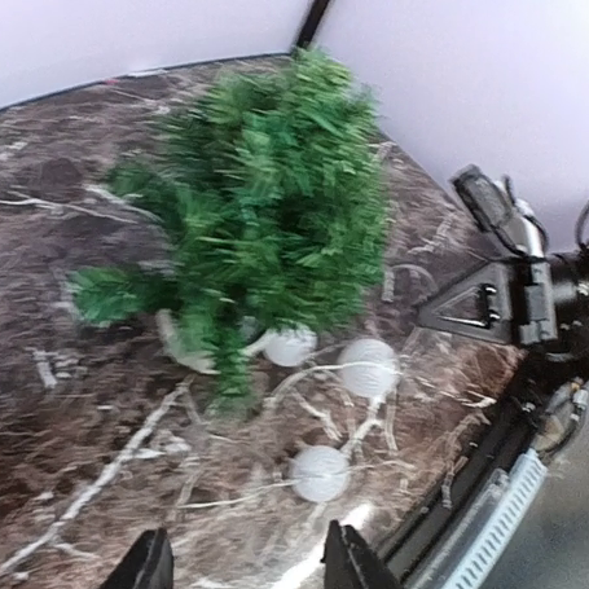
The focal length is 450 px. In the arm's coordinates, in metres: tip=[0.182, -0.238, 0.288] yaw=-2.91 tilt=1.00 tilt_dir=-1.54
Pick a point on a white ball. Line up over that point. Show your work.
White ball: pixel (320, 471)
Spot straight below the gripper: (148, 551)
Offset right in the image ≈ 0.153 m
Offset up in the image ≈ 0.073 m
Image right, in the arm's axes = (cos(yaw), sin(yaw)) = (cos(-2.91), sin(-2.91)) = (-0.973, -0.230)
Image up, in the arm's axes = (-sin(yaw), cos(yaw)) = (0.230, -0.973)
Move = offset right × image right + offset up × image up = 0.153 × (-0.973, -0.230) + 0.073 × (0.230, -0.973) = (-0.132, -0.106) m
New position = tip + move = (0.182, -0.238) + (-0.132, -0.106) = (0.050, -0.344) m
Length of the move = √((-0.132)² + (-0.106)²) = 0.169 m
Lined up before the move (within 0.02 m)? 0.169 ≥ 0.02, so no
